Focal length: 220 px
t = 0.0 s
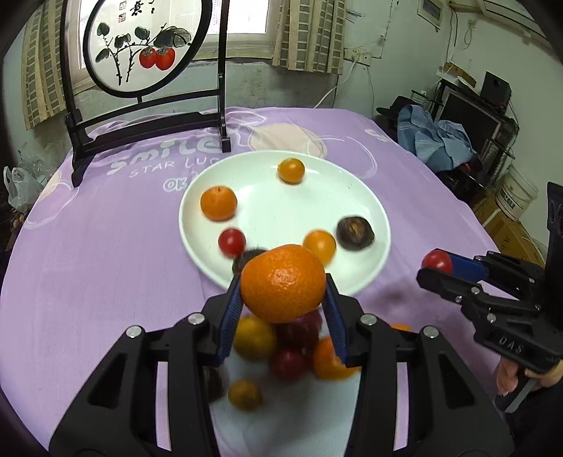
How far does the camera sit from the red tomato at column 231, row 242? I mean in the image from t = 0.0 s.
8.1 inches
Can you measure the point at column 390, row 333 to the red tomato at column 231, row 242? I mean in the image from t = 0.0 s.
6.6 inches
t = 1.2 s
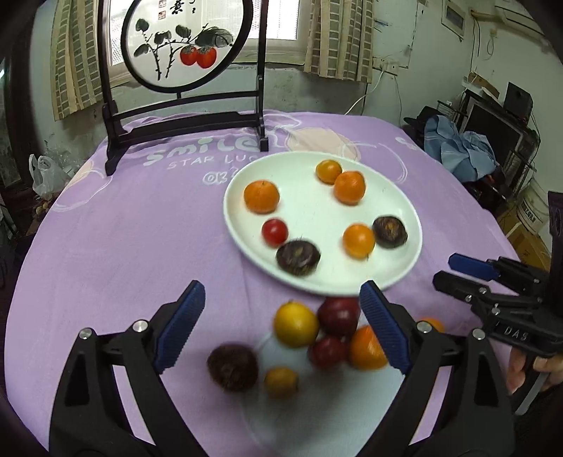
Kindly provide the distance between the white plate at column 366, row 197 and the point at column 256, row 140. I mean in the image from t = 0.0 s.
9.7 inches
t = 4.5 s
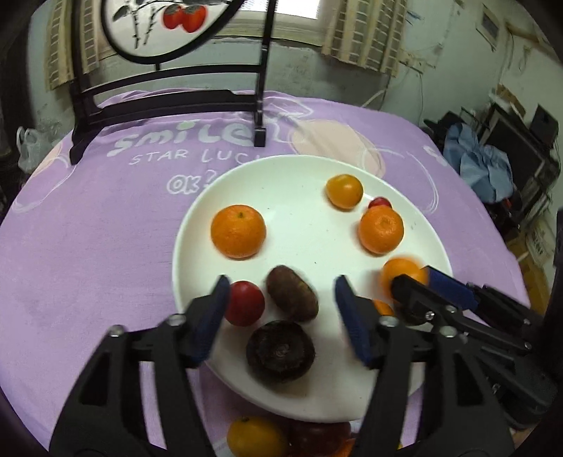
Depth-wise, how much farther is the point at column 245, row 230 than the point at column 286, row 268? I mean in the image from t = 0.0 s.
6.0 inches
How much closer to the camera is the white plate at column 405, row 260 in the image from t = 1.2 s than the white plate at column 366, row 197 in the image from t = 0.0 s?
3.2 inches
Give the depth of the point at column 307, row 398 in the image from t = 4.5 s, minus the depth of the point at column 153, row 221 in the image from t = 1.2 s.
-5.8 inches
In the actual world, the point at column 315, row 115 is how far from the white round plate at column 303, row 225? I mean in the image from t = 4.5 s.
10.4 inches
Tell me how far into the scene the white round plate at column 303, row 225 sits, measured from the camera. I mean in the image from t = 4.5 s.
8.3 inches
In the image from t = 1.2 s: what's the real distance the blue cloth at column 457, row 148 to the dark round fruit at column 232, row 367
47.7 inches
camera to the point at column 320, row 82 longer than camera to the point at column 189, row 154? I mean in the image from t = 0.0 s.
Yes
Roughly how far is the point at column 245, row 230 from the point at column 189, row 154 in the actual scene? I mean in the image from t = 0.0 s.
8.2 inches
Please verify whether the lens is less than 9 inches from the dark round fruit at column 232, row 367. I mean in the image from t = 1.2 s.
Yes
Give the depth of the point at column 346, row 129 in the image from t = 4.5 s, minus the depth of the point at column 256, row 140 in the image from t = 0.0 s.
-2.9 inches
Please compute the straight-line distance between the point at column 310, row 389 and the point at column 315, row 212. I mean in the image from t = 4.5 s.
6.5 inches
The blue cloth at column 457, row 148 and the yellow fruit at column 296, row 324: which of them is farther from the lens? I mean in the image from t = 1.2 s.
The blue cloth
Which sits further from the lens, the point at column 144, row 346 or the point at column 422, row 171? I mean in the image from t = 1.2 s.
The point at column 422, row 171
